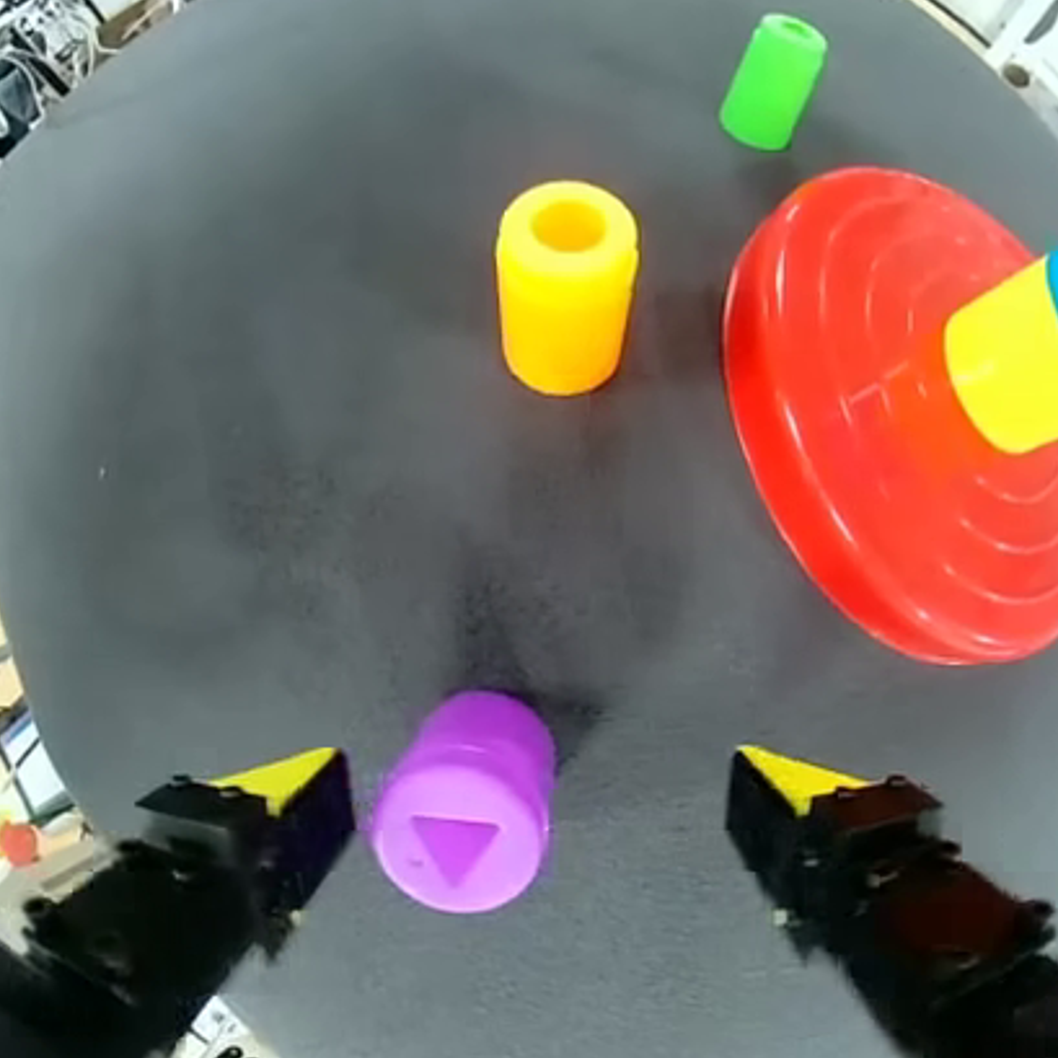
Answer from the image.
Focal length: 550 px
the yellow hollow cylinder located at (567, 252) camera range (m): 0.098
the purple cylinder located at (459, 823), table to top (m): 0.054
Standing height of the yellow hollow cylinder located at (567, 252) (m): 0.053
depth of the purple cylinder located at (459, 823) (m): 0.080
